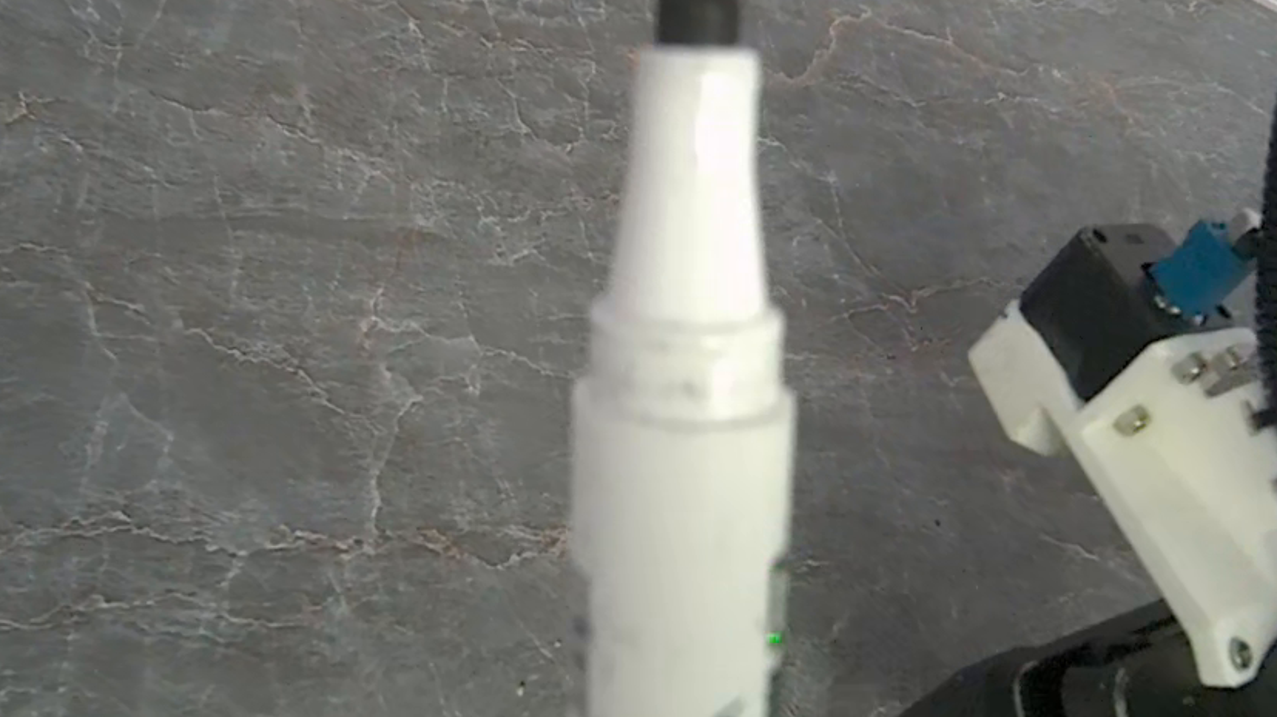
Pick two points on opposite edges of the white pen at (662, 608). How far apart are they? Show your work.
True size ~ 1.1 cm
Edges: (585, 608), (779, 610)
Apparent size = sqrt((779 - 585)**2 + (610 - 608)**2) = 194 px
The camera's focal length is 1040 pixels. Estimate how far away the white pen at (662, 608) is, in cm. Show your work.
Distance = focal length * true size / apparent size = 1040 * 1.1 / 194 = 5.9 cm
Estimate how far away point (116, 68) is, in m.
0.304
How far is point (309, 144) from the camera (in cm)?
31.7
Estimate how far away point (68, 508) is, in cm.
25.4
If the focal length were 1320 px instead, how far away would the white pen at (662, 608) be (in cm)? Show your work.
Distance = focal length * true size / apparent size = 1320 * 1.1 / 194 = 7.5 cm
